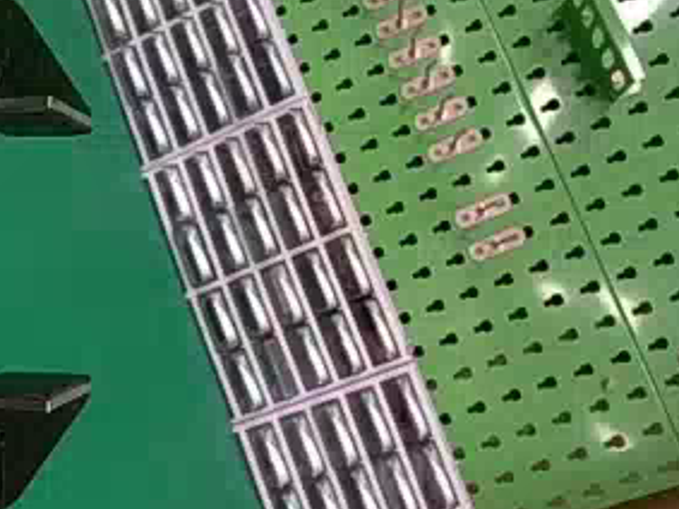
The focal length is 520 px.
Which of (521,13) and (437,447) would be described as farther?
(521,13)

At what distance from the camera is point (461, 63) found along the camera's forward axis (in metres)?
0.74

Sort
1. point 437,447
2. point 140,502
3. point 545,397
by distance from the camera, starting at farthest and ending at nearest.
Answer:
point 545,397, point 437,447, point 140,502

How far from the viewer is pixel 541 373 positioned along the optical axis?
0.71 meters

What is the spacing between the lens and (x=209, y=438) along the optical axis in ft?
1.83

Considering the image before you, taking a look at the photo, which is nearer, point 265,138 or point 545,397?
point 265,138

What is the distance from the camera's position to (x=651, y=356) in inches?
27.28

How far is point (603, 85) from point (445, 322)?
38.4 cm

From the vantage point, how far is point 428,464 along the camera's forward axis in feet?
1.87

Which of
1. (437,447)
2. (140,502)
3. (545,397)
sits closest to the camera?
(140,502)

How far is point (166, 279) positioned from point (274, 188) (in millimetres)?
165

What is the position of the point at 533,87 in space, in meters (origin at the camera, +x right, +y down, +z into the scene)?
(0.268, -0.231, 0.729)

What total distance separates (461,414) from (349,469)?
0.21 m

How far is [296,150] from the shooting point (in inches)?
23.94

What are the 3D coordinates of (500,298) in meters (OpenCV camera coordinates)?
(0.219, 0.061, 0.720)

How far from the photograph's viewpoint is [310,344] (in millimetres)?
599

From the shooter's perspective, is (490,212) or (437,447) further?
(490,212)

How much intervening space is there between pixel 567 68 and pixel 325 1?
36.1 centimetres

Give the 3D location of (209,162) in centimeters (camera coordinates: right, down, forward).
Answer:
(-15.8, -11.2, 62.2)

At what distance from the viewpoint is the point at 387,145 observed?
751mm

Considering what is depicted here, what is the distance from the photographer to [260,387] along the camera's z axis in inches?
23.78

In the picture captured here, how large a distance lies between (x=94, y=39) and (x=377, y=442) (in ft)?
1.99

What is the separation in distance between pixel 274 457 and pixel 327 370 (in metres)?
0.12
